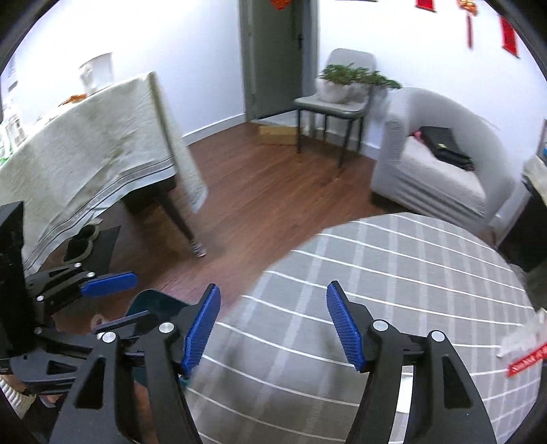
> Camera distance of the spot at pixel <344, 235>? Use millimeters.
About 228 mm from the camera.
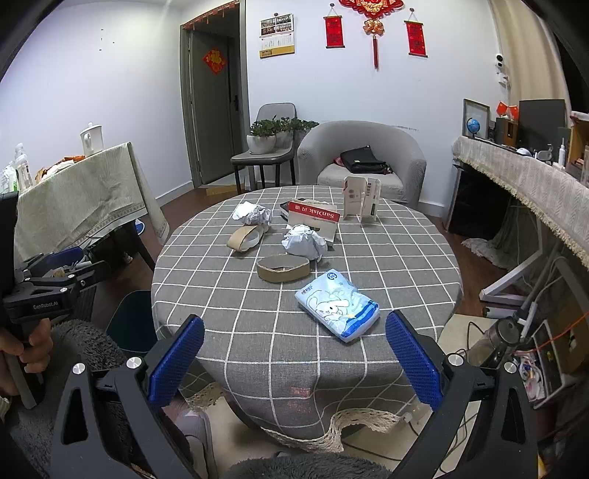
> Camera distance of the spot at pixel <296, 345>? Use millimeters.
About 189 mm from the camera.
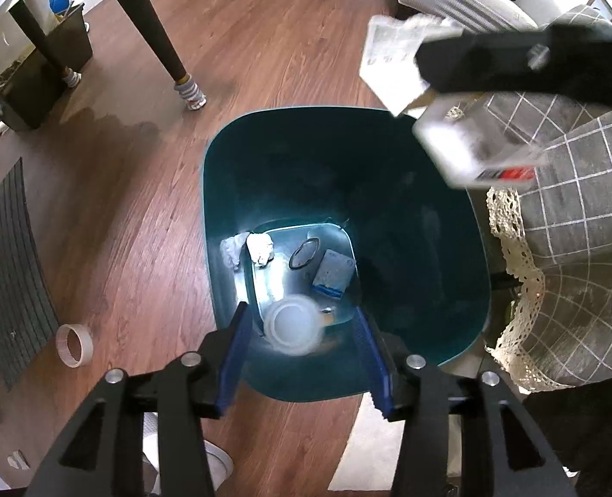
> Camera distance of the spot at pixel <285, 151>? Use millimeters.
About 261 mm from the camera.
